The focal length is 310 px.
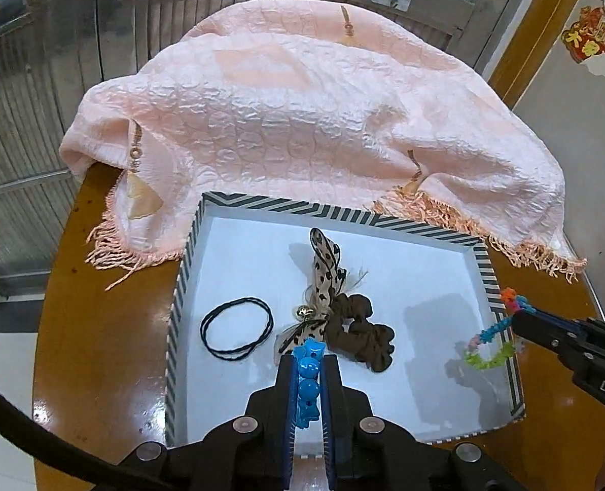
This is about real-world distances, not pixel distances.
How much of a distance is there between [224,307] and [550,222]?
1.703 feet

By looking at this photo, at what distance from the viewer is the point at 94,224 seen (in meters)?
0.292

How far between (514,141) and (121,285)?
53.2 cm

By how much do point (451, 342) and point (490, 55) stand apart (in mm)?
670

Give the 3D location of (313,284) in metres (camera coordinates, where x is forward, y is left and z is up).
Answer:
(0.286, -0.010, -0.035)

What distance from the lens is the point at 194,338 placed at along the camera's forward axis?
24.2 centimetres

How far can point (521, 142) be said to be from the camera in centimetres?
36.5

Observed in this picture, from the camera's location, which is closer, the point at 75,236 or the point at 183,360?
the point at 183,360

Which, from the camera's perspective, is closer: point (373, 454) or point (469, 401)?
point (373, 454)

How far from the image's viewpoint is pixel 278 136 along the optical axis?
317mm

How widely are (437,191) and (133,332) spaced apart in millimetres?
408

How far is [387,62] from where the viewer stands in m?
0.397

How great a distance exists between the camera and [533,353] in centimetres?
31.0

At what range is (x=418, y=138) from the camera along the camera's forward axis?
0.369 meters

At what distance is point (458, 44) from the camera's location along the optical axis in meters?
0.522

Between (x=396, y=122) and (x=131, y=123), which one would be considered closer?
(x=131, y=123)

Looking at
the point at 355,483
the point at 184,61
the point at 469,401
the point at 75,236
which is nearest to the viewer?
the point at 355,483

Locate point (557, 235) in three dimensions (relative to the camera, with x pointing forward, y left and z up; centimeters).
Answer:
(46.2, -49.7, 3.8)

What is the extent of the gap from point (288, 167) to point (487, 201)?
293 millimetres

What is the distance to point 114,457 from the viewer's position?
17.1 centimetres

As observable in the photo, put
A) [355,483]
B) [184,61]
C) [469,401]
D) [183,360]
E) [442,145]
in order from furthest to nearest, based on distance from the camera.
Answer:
[442,145] > [184,61] > [469,401] > [183,360] > [355,483]

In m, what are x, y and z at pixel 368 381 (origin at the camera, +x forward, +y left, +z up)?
(0.252, -0.058, -0.120)

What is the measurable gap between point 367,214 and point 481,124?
242 millimetres
